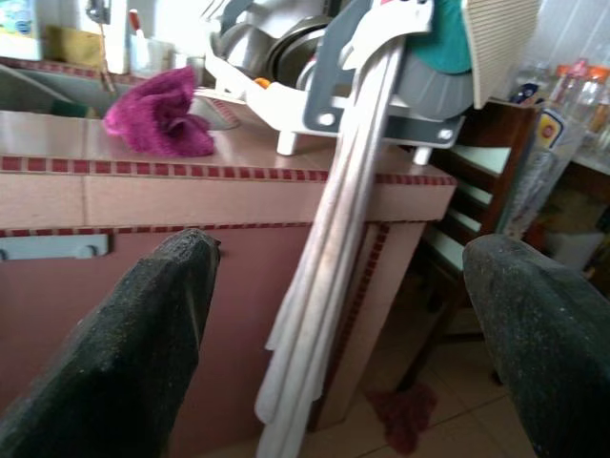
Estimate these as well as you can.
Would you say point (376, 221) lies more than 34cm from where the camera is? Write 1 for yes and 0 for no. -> 1
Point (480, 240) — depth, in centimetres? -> 9.6
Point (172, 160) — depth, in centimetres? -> 45.7
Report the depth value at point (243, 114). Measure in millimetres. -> 751
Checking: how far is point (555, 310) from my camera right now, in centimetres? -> 6.7
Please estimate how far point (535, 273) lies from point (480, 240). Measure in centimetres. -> 2.2
